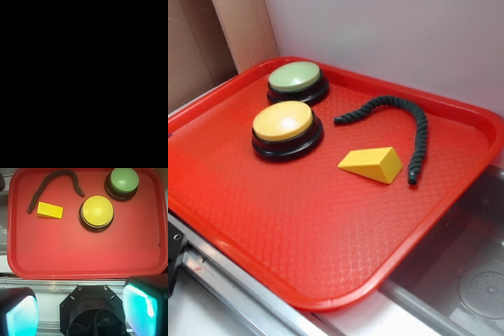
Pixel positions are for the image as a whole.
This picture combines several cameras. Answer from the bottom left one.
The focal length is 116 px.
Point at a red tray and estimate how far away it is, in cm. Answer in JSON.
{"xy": [81, 263], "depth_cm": 28.8}
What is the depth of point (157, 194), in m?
0.295
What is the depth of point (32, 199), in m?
0.288
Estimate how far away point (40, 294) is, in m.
0.285
